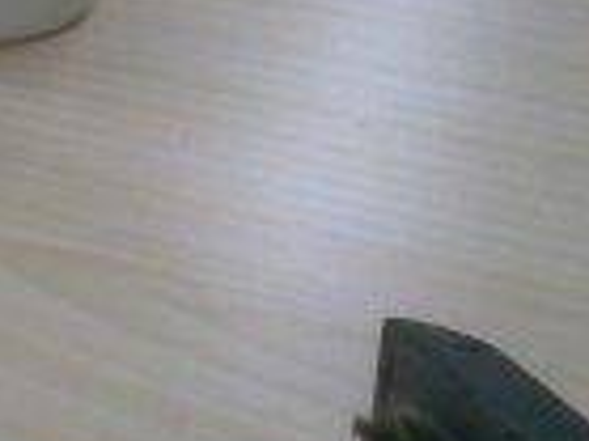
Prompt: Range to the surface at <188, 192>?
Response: 0.244 meters

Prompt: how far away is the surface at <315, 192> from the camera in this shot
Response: 0.250 meters

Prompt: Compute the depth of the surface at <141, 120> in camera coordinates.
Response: 0.269 meters

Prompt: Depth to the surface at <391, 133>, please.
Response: 0.277 meters

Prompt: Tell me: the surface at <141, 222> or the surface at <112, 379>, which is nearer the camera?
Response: the surface at <112, 379>

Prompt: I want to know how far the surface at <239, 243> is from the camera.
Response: 0.229 meters

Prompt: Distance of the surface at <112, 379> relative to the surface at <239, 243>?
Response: 0.055 meters

